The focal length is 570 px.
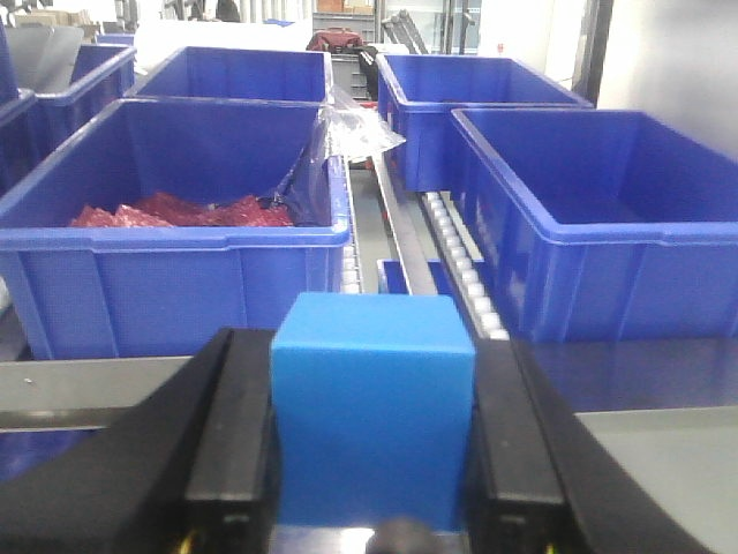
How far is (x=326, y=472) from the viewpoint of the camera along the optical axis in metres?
0.102

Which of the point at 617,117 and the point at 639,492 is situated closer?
the point at 639,492

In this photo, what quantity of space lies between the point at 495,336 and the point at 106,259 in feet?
1.442

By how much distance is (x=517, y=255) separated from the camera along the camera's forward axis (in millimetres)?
671

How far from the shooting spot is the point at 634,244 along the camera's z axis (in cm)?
57.6

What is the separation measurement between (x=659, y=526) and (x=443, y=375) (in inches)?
1.36

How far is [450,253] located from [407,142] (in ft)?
0.784

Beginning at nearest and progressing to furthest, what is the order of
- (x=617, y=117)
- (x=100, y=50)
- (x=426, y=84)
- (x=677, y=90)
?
(x=617, y=117), (x=677, y=90), (x=100, y=50), (x=426, y=84)

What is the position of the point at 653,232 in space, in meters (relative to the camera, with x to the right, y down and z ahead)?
(0.292, -0.019, 0.563)

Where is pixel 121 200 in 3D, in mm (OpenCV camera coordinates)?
(-348, -78, 854)

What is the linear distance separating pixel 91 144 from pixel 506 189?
0.545 metres

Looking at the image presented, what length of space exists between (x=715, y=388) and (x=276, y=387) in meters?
0.587

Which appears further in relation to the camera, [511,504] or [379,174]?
[379,174]

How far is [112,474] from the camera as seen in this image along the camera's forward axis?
2.75 inches

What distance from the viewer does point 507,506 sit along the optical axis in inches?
2.97

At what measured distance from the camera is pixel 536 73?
47.14 inches

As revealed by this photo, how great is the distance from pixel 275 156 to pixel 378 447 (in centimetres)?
88.1

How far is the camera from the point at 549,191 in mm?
1013

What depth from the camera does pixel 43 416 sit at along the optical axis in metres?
0.616

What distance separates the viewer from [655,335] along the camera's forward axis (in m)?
0.641

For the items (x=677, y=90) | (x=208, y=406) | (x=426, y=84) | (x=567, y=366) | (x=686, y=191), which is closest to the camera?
(x=208, y=406)

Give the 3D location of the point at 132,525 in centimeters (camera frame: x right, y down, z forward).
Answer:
(-2.4, 2.9, 6.1)
